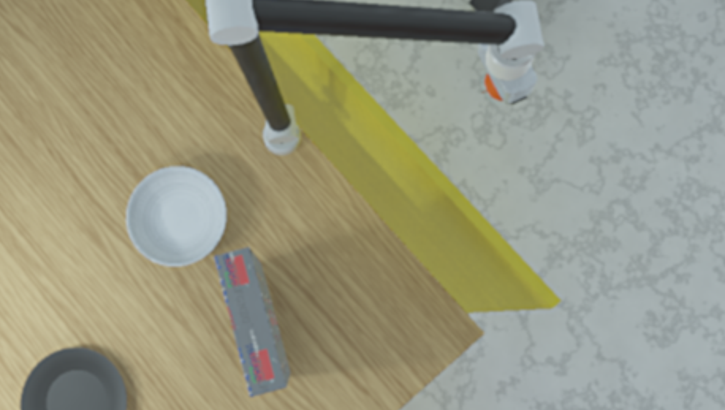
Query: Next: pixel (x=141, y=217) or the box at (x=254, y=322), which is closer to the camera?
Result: The box at (x=254, y=322).
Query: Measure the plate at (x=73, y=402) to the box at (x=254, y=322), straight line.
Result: About 0.5m.
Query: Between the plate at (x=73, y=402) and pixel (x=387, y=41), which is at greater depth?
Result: Pixel (x=387, y=41).
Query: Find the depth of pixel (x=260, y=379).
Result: About 1.1m.
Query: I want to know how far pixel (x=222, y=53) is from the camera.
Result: About 1.5m.
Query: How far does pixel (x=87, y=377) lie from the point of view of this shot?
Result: About 1.4m.
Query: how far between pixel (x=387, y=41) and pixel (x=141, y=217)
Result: About 1.1m.
